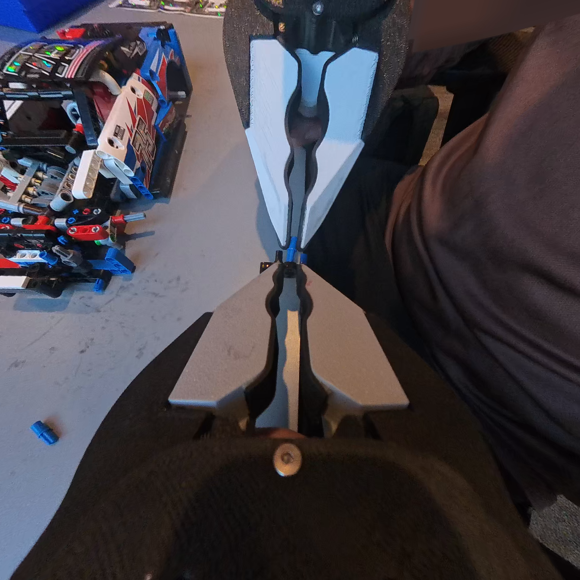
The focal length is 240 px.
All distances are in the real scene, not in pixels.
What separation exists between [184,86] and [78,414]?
324 mm

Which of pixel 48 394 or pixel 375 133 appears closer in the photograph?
pixel 48 394

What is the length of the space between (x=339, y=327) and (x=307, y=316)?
0.016 m

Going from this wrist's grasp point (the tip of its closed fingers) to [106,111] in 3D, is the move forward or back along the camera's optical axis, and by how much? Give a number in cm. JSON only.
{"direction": "forward", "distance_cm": 5.5}

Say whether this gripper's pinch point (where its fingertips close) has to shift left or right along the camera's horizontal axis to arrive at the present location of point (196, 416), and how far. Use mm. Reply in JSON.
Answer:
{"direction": "left", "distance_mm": 23}

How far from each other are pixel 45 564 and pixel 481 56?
48.4 centimetres

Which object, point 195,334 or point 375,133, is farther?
point 375,133

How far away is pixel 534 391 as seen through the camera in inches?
6.64

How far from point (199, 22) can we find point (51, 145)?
0.341 m

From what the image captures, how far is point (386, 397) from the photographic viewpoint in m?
0.065

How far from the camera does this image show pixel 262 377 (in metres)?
0.071

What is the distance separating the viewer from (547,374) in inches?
6.30

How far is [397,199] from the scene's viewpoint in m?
0.313

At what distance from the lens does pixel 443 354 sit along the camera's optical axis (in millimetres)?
220

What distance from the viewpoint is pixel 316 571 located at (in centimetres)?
3.7

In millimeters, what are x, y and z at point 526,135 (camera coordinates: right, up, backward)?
(159, 104, -164)

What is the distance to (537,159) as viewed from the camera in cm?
15.6

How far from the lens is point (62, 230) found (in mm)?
177

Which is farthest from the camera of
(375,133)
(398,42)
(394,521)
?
(375,133)

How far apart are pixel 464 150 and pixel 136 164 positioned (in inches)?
11.34

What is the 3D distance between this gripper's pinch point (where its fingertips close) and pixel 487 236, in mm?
146

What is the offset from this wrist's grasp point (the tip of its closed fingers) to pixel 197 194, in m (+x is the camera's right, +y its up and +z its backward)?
(-0.083, 0.071, -0.066)

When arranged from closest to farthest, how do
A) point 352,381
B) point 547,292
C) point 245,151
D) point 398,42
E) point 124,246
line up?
point 352,381
point 398,42
point 547,292
point 124,246
point 245,151

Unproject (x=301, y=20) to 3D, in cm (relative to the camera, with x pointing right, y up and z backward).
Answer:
(0.6, 13.4, -12.1)

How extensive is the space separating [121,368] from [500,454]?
1.012 ft

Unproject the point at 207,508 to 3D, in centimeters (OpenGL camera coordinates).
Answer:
(-1.5, -3.9, -4.3)

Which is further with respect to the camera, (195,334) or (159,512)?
(195,334)
